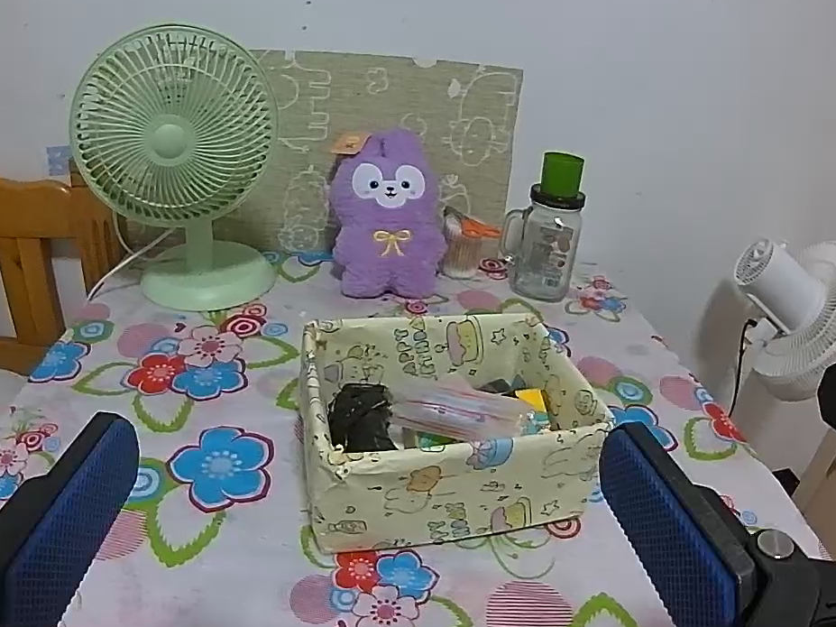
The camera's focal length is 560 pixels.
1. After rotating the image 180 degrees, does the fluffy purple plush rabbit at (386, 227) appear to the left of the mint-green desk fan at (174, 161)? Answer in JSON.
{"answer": "yes"}
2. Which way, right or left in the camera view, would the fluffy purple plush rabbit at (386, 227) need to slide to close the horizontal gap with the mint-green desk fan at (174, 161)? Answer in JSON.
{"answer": "left"}
